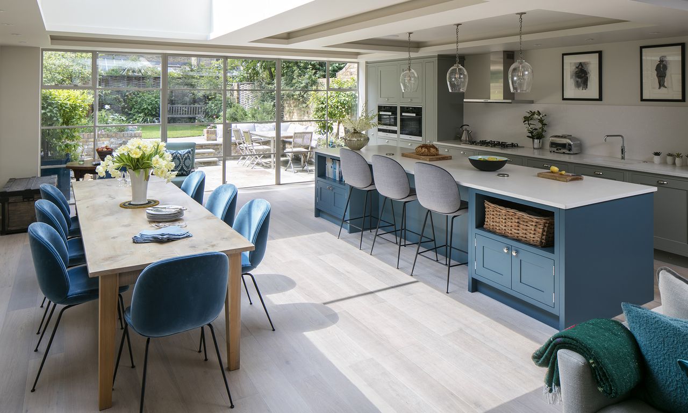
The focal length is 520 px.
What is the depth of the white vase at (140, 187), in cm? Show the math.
Endpoints: (139, 169), (140, 205)
Real size ≈ 27.1 cm
Size in pixels = √((140 - 139)² + (205 - 169)²) = 36 px
Depth = focal length × real size / size in pixels = 520 × 27.1 / 36 = 391.4 cm
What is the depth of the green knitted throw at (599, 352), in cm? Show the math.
Endpoints: (532, 360), (641, 360)
Real size ≈ 38.4 cm
Size in pixels = 641 - 532 = 109 px
Depth = focal length × real size / size in pixels = 520 × 38.4 / 109 = 183.2 cm
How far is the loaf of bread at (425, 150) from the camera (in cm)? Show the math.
Endpoints: (414, 150), (439, 150)
Real size ≈ 26.5 cm
Size in pixels = 439 - 414 = 25 px
Depth = focal length × real size / size in pixels = 520 × 26.5 / 25 = 551.2 cm
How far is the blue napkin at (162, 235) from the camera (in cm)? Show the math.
Endpoints: (132, 240), (188, 231)
Real size ≈ 34.1 cm
Size in pixels = √((188 - 132)² + (240 - 231)²) = 57 px
Depth = focal length × real size / size in pixels = 520 × 34.1 / 57 = 311.1 cm
